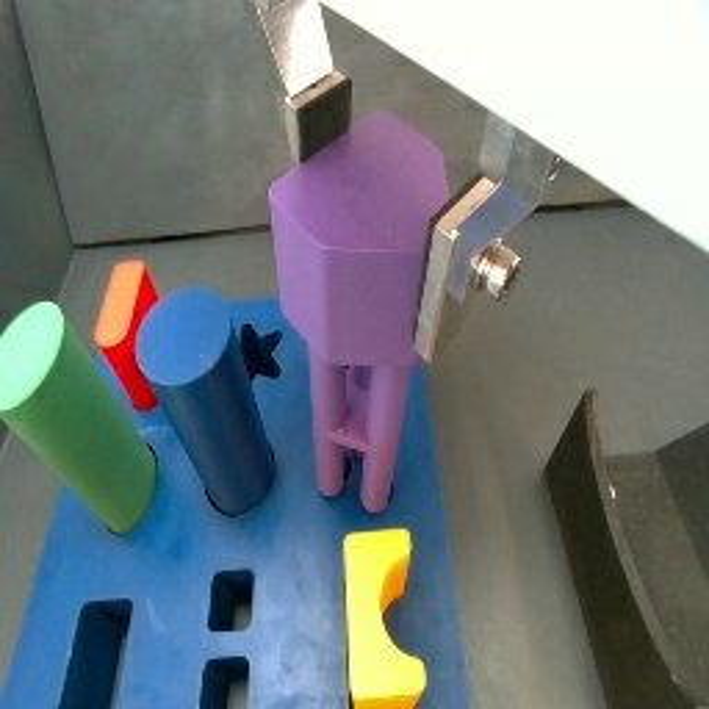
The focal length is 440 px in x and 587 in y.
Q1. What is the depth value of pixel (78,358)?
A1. Around 19.6 centimetres.

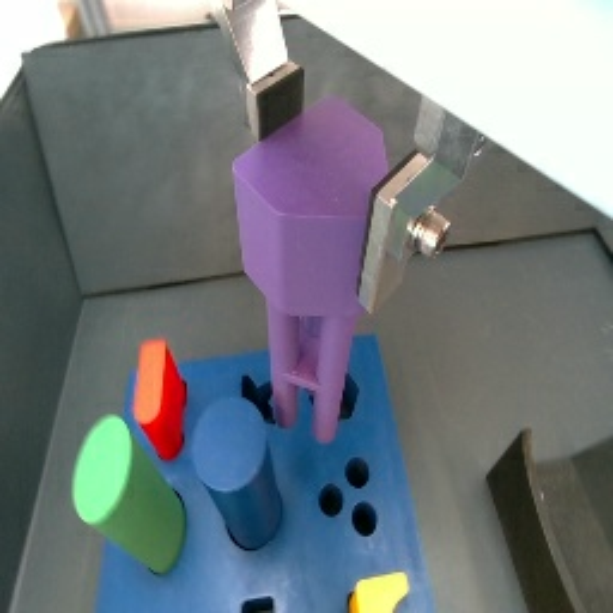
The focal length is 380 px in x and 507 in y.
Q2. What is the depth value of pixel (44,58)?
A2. Around 40.8 centimetres.

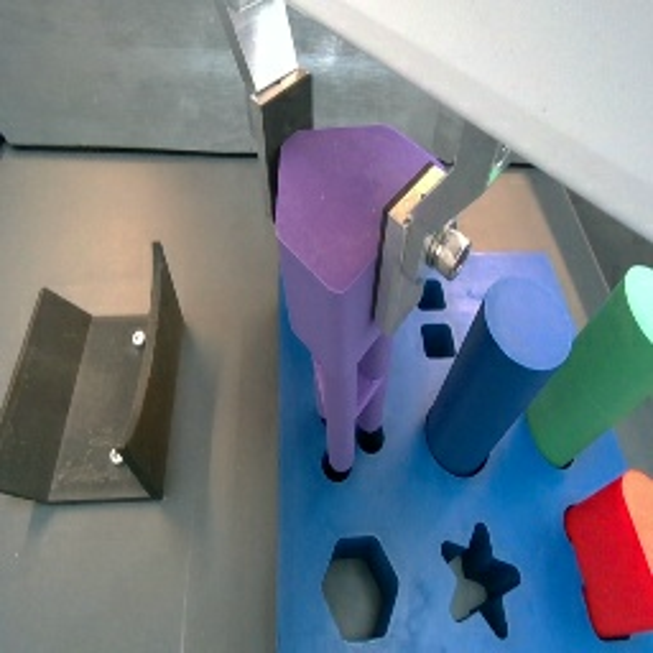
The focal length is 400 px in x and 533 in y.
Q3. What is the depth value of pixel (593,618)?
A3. Around 22.2 centimetres.

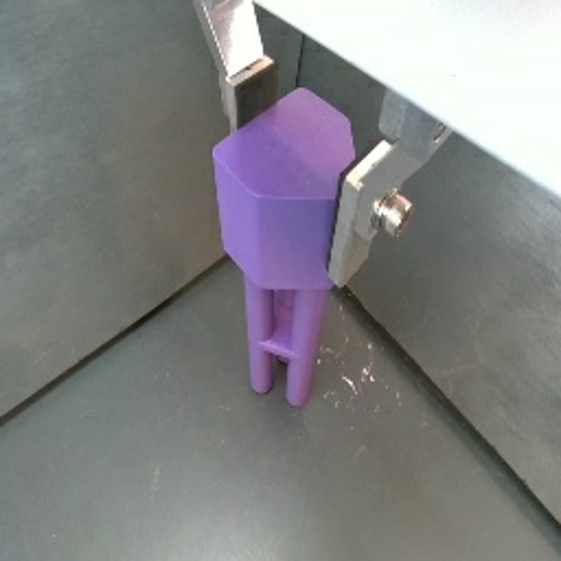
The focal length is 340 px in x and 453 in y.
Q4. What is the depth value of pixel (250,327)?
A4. Around 21.5 centimetres.

